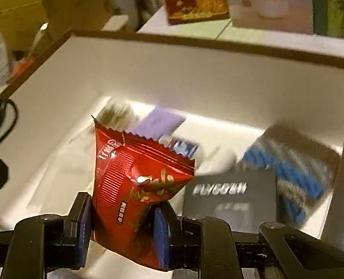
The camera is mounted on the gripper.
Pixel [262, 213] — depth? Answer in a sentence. The estimated depth of pixel [262, 213] from the camera is 27.0cm.
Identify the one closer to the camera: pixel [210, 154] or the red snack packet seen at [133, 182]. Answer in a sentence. Between pixel [210, 154] and the red snack packet seen at [133, 182], the one more in the foreground is the red snack packet seen at [133, 182].
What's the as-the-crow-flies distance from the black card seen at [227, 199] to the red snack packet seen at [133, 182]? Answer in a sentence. The black card seen at [227, 199] and the red snack packet seen at [133, 182] sit about 17.5cm from each other.
